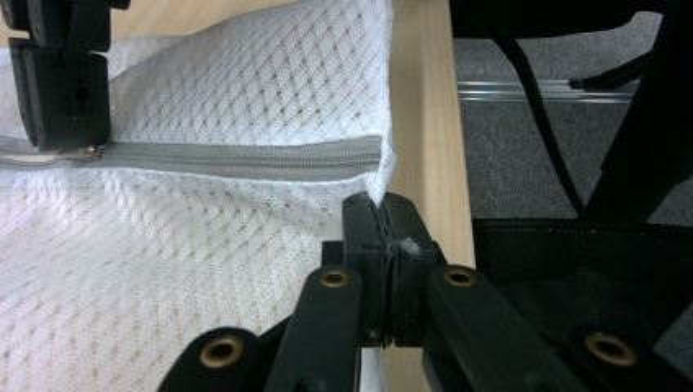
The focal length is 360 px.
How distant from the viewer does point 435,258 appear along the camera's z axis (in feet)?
0.259

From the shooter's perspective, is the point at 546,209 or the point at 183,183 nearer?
the point at 183,183

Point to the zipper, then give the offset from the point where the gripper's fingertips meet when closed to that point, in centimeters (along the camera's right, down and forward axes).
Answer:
[245,154], offset (-5.4, -2.6, 4.2)

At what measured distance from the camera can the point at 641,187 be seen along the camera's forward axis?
276 millimetres

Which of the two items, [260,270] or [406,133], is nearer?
[260,270]

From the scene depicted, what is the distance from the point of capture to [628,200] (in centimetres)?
28.6

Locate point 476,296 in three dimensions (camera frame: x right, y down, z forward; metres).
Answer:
(0.024, 0.018, 0.065)

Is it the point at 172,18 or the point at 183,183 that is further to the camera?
the point at 172,18

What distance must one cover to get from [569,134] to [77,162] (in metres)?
1.152

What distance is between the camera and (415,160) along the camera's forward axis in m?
0.160

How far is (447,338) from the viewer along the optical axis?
0.063m

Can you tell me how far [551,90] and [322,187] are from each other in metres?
1.205

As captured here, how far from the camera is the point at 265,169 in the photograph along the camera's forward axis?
149mm

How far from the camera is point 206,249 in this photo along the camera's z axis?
0.128 m

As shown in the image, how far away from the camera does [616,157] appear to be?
0.272 metres

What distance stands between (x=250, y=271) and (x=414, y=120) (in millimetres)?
106

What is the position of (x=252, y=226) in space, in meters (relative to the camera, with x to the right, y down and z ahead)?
(-0.036, 0.011, 0.134)

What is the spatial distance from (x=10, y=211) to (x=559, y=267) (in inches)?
12.42
